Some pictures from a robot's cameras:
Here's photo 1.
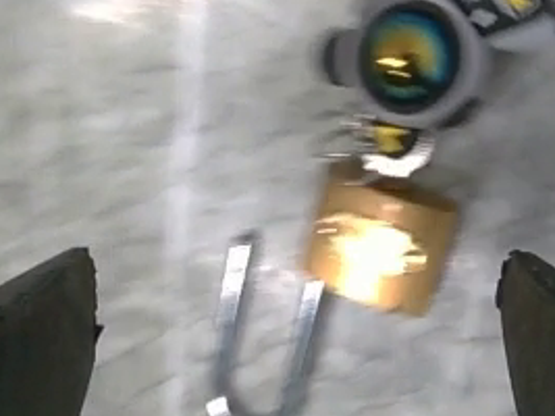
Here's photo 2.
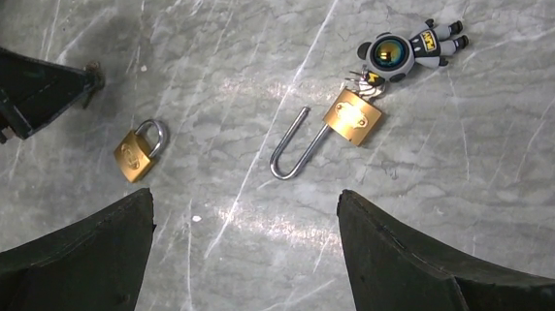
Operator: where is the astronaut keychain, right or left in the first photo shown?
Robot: right
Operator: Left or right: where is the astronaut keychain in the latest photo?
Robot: right
